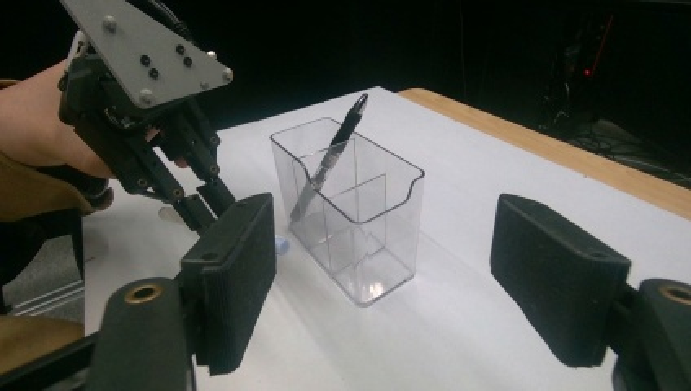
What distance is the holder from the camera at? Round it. Roughly 24 centimeters
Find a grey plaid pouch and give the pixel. No grey plaid pouch in view
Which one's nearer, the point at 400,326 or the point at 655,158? The point at 400,326
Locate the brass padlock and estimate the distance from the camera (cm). Brass padlock not found
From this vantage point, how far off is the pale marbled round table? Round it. No pale marbled round table in this image
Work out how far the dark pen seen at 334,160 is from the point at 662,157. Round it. Roughly 205 centimeters
